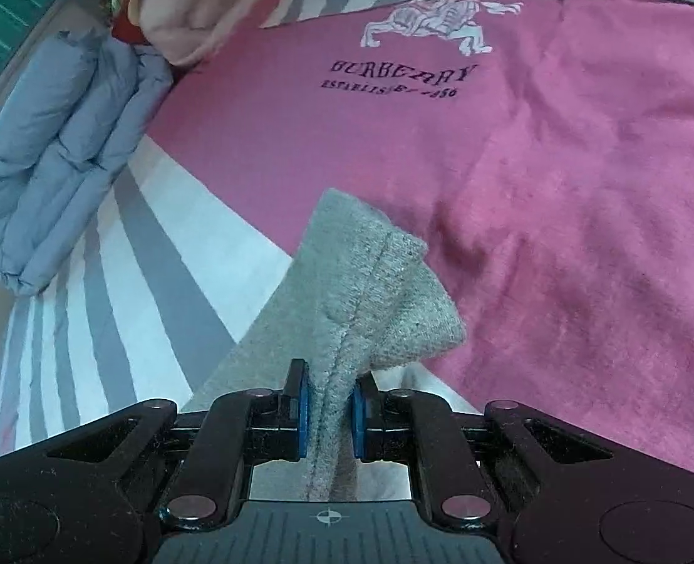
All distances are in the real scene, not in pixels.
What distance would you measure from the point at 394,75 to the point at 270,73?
8.83 inches

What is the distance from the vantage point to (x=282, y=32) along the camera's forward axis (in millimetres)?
542

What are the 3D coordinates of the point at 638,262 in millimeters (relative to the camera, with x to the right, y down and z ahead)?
(115, -7, 160)

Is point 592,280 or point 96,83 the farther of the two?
point 96,83

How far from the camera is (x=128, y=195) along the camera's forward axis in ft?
2.140

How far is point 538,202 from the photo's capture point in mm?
201

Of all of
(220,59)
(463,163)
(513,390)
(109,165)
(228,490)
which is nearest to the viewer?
(228,490)

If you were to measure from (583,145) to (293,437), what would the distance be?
0.191 meters

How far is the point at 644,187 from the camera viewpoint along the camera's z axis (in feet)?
0.560

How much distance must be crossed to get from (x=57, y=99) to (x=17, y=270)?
13.87 inches

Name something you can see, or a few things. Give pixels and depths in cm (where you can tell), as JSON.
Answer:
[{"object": "pants", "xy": [360, 289]}, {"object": "folded blue quilt", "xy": [61, 165], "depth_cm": 75.5}, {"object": "bed", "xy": [642, 202], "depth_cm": 16.9}]

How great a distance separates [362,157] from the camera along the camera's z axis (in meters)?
0.297

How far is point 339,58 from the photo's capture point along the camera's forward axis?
0.394 metres

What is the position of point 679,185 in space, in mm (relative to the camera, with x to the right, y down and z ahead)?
(141, -39, 160)

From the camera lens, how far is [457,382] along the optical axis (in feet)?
0.611

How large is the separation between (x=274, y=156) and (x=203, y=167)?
142 millimetres

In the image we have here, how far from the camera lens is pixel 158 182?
22.52 inches

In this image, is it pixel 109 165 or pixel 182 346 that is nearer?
pixel 182 346
